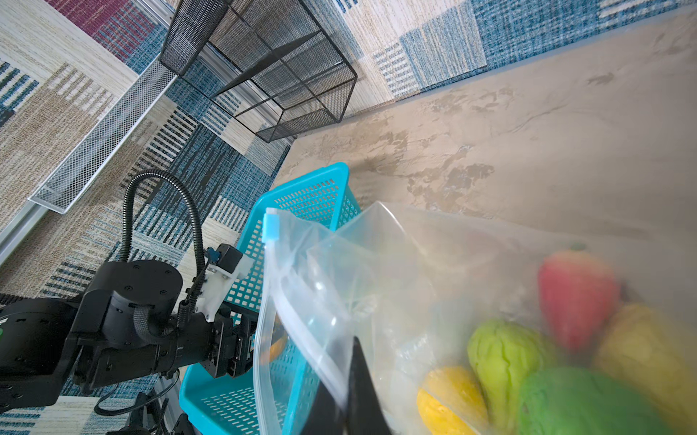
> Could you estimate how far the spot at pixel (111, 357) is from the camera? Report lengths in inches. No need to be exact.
9in
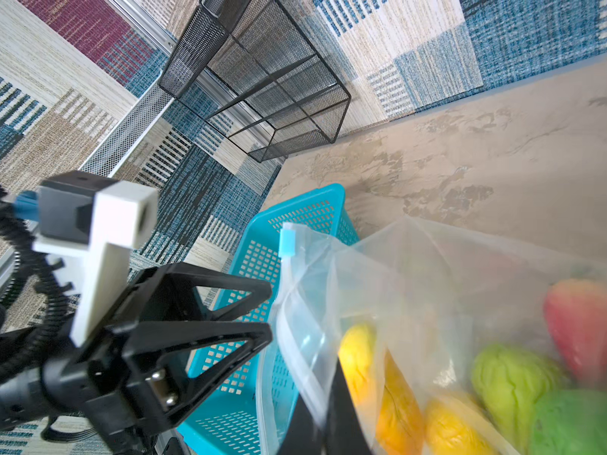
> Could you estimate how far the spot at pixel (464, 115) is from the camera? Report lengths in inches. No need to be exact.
16in
